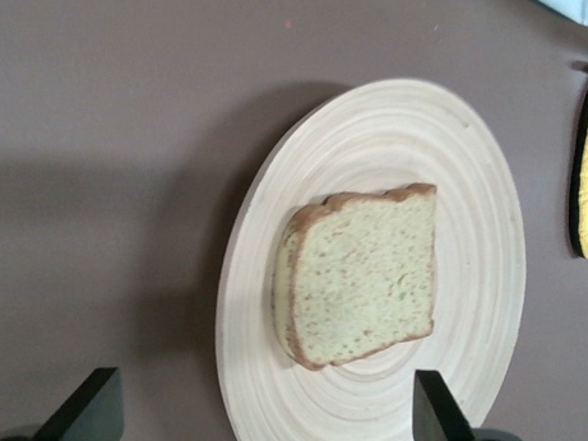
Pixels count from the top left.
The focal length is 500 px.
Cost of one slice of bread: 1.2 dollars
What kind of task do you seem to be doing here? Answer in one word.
Grasping
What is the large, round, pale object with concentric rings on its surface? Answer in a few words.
A wooden-looking plate
What's the extra depth of the toast near <361, 273> beyond the spot at pixel <123, 131>? Reply in plain English.
Around 6.0 centimeters, I think.
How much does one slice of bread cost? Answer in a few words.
1.2 dollars
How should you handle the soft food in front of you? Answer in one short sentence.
Grip the bread gently by its sides so it doesn't get squashed.
How much extra distance from the camera does the spot at pixel <489, 202> have compared with the spot at pixel <329, 402>? Reply in plain English.
Depth difference is 7.2 centimeters.
